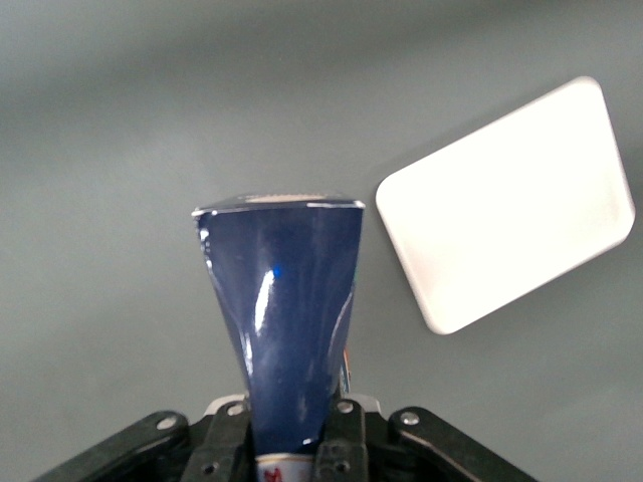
What is the distance between the camera and the point at x=40, y=278?
[A] 500 mm
[B] 718 mm
A
I'd like the distance from the camera to the point at x=313, y=151.
[A] 515 mm
[B] 785 mm
[C] 338 mm
A
For this image, determine the depth of the point at x=251, y=71.
[A] 232 mm
[B] 51 mm
[C] 109 mm
[D] 494 mm
D
How far off is the point at x=509, y=379 from whoever took this picture?
[A] 584 mm
[B] 1849 mm
[C] 3290 mm
[D] 1039 mm
A
Camera distance of the point at x=176, y=345?
[A] 298 mm
[B] 951 mm
[C] 533 mm
C
Compute the depth of the point at x=358, y=313 in camera coordinates.
[A] 1176 mm
[B] 545 mm
B
Let me know the depth of the point at x=183, y=303.
[A] 305 mm
[B] 525 mm
[C] 904 mm
[D] 1558 mm
B
